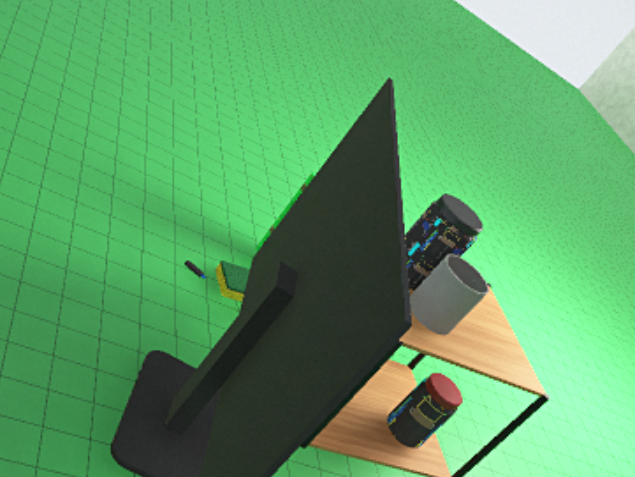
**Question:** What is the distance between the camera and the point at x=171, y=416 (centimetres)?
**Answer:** 102.5 centimeters

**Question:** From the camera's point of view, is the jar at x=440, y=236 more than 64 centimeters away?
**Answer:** yes

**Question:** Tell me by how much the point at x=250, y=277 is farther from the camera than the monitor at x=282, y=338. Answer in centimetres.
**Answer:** 33.2 centimeters

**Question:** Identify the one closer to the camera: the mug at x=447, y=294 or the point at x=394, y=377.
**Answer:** the mug at x=447, y=294

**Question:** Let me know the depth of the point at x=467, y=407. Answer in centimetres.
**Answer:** 154.6 centimeters

